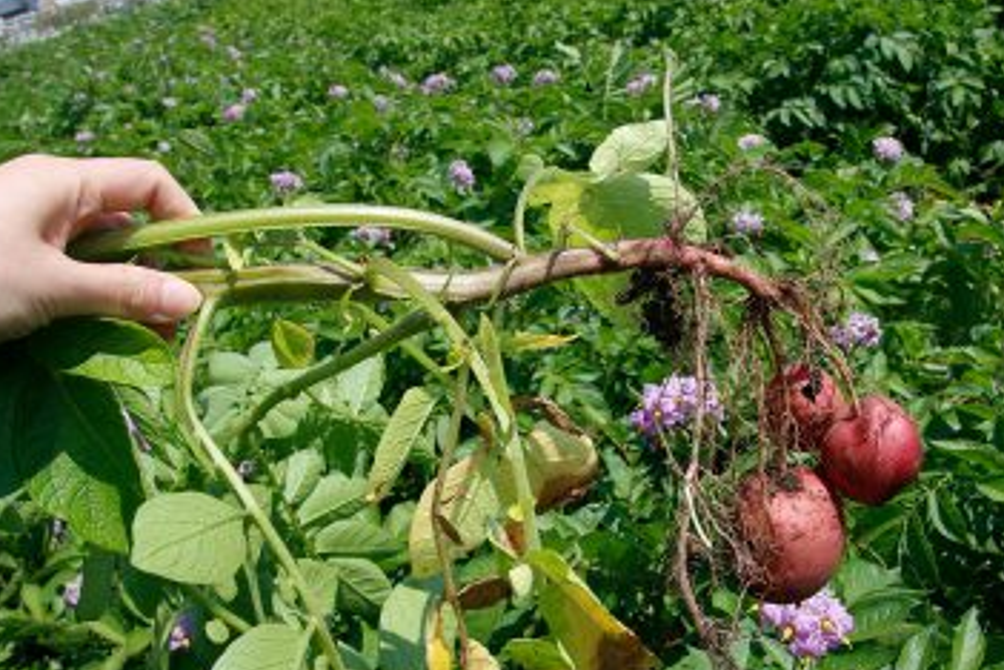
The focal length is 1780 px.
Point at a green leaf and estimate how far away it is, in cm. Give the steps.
Pixel: (81, 459)
Opposite edges: (55, 376), (112, 551)
Apparent size = √((112 − 55)² + (551 − 376)²) = 184 px
Actual size ≈ 7.4 cm
Depth = focal length × actual size ÷ apparent size = 1780 × 7.4 ÷ 184 = 71.6 cm
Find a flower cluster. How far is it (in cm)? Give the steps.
Pixel: (810, 625)
Opposite edges: (762, 622), (853, 625)
Apparent size = √((853 − 762)² + (625 − 622)²) = 91 px
Actual size ≈ 5.2 cm
Depth = focal length × actual size ÷ apparent size = 1780 × 5.2 ÷ 91 = 101.7 cm
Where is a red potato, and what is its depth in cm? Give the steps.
Pixel: (790, 533)
Opposite edges: (782, 479), (802, 599)
Apparent size = √((802 − 782)² + (599 − 479)²) = 122 px
Actual size ≈ 5.3 cm
Depth = focal length × actual size ÷ apparent size = 1780 × 5.3 ÷ 122 = 77.3 cm
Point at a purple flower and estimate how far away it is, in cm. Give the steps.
Pixel: (673, 405)
Opposite edges: (630, 419), (716, 390)
Apparent size = √((716 − 630)² + (419 − 390)²) = 91 px
Actual size ≈ 5.7 cm
Depth = focal length × actual size ÷ apparent size = 1780 × 5.7 ÷ 91 = 111.5 cm
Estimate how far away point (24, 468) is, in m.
0.71
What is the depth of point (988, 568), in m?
1.21
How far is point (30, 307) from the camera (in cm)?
70.0
